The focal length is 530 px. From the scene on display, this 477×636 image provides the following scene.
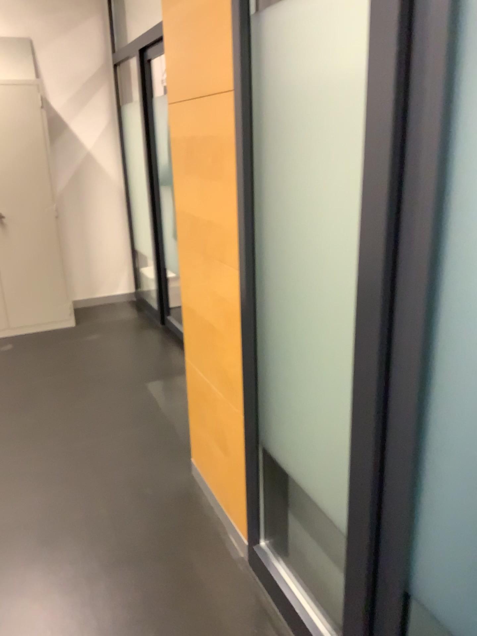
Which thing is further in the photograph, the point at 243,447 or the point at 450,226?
the point at 243,447

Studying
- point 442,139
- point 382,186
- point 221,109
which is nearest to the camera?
point 442,139

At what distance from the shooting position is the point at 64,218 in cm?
469

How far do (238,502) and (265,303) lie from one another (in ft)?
2.81

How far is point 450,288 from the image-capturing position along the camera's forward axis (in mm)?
896

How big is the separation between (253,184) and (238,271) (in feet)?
0.86

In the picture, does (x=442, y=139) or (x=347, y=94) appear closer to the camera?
(x=442, y=139)

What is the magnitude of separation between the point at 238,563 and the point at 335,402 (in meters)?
0.99

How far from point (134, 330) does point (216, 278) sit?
8.51 ft

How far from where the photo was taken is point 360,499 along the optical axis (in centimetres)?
119

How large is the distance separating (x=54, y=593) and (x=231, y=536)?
646mm

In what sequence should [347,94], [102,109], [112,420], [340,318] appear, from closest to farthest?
[347,94]
[340,318]
[112,420]
[102,109]

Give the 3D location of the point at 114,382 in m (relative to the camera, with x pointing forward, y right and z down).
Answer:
(3.36, -0.78, 0.45)

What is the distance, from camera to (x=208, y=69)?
1.58 m

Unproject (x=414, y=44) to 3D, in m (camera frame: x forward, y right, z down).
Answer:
(0.87, 0.29, -0.43)

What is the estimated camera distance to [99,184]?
474cm

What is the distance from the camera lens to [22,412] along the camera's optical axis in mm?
3012

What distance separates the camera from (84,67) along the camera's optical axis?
4.43 meters

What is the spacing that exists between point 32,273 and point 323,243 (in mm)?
3501

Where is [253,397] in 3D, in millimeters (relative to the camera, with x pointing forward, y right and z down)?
(1664, 50, 270)

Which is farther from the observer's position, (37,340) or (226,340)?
(37,340)

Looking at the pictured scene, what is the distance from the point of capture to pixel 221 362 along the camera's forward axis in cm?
188

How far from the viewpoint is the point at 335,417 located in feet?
4.11
